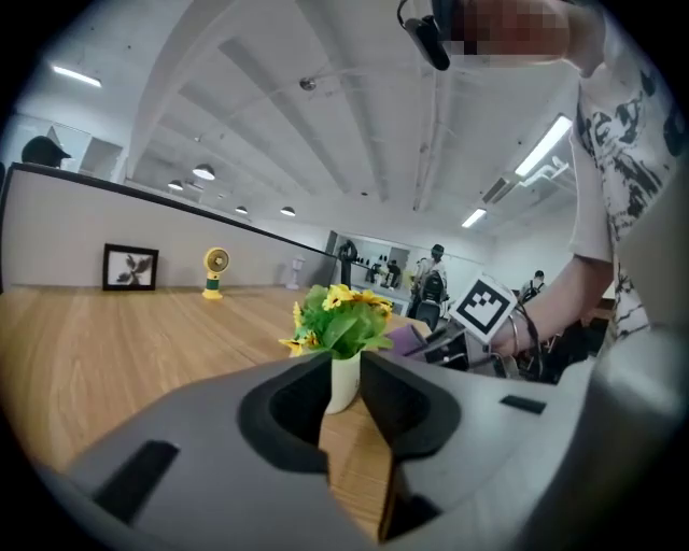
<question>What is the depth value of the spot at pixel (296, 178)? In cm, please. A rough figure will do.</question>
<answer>I'd estimate 476 cm.</answer>
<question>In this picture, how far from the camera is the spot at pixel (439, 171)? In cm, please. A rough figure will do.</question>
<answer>Approximately 298 cm.</answer>
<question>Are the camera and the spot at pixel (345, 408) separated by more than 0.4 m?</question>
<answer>no</answer>
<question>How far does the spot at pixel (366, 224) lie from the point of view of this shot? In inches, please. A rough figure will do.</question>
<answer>I'd estimate 222 in.</answer>
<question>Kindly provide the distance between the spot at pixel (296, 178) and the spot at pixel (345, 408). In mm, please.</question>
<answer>Somewhere around 5875 mm.</answer>
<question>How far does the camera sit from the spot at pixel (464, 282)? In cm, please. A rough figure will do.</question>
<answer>Depth: 465 cm.</answer>
